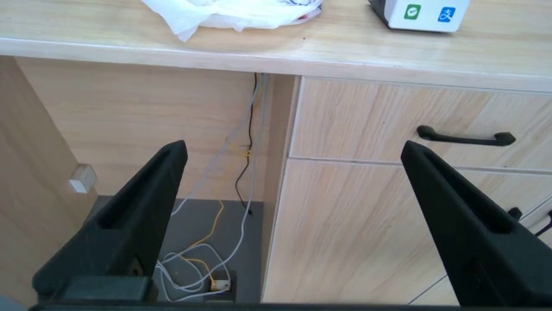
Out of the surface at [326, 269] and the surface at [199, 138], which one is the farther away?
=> surface at [199, 138]
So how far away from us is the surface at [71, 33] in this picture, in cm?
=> 30.7
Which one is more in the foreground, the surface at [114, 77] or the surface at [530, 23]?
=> surface at [530, 23]
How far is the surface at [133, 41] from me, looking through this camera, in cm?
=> 30.3
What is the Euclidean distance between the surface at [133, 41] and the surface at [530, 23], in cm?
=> 52.0
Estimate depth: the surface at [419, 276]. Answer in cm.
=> 74.2
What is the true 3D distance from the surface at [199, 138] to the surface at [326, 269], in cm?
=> 62.4
